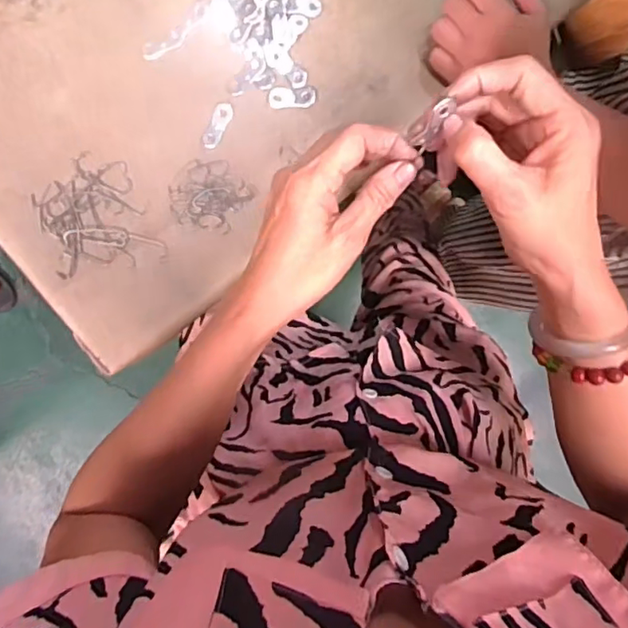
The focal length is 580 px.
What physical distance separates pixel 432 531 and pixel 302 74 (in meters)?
0.360

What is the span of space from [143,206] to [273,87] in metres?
0.145

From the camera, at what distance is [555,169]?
0.934 feet

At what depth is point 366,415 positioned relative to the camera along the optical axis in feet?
1.523

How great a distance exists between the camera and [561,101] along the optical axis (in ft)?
0.909

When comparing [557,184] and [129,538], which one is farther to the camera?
[129,538]

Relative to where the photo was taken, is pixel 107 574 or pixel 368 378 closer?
pixel 107 574

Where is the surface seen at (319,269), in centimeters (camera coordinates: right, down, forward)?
(0.3, -2.5, 32.1)

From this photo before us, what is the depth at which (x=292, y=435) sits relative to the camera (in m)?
0.463

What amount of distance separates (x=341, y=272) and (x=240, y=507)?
0.494ft

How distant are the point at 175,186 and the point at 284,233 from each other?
194 millimetres

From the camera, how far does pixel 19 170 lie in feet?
1.521

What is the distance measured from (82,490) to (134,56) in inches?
13.19

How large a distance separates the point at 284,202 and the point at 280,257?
0.030m

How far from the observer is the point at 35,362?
4.101 ft

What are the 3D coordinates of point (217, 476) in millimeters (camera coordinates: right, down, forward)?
(-78, 133, 471)

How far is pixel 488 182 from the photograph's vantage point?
0.945 feet

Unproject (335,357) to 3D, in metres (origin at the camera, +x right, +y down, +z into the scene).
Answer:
(0.022, 0.043, 0.573)

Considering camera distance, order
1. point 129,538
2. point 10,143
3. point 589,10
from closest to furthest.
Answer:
point 129,538
point 10,143
point 589,10

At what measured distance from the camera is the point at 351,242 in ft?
1.057

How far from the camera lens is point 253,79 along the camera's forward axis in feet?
1.541

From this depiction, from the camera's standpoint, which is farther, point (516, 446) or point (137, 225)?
point (516, 446)

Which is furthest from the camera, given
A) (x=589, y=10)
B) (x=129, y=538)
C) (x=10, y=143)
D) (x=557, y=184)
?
(x=589, y=10)
